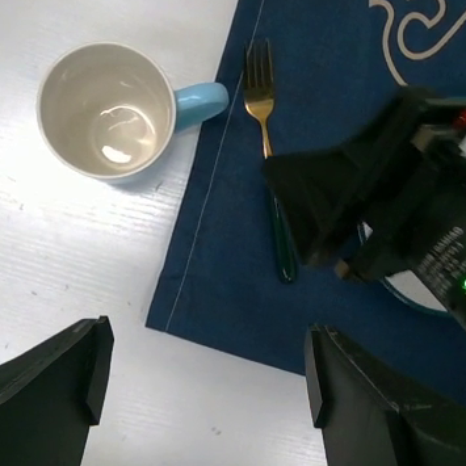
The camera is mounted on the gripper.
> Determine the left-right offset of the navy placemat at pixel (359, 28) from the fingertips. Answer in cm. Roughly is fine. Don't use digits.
eleven centimetres to the right
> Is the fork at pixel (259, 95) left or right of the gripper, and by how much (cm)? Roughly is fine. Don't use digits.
three centimetres to the right
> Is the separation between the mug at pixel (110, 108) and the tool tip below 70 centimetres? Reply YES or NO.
YES
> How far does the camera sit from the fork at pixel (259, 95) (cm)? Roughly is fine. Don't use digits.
forty-one centimetres
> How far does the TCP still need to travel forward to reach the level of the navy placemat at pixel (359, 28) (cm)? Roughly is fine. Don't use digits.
thirty-four centimetres
